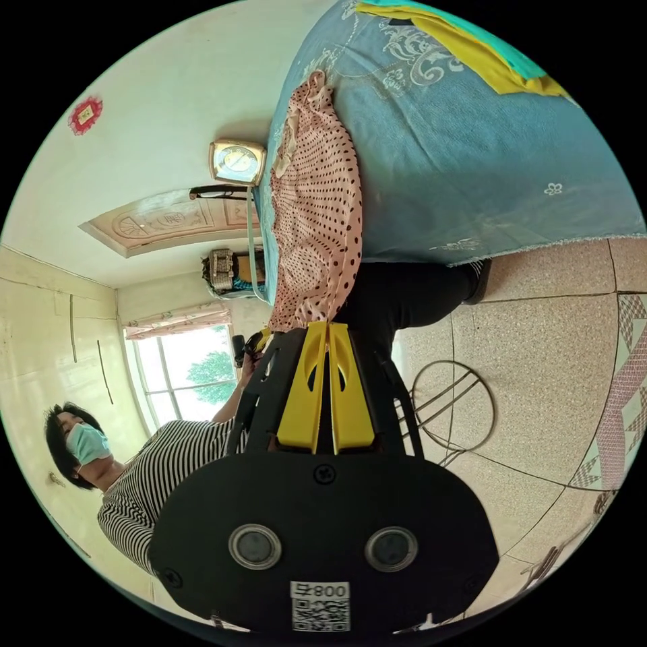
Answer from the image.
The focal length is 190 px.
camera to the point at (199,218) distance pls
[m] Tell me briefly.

About 1.27 metres.

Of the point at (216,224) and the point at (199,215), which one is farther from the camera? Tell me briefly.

The point at (216,224) sits farther back.

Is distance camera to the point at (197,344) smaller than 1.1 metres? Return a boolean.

false

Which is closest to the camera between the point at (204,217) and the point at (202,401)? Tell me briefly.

Going with the point at (204,217).

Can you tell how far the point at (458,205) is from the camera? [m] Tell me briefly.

Somewhere near 0.11 metres.

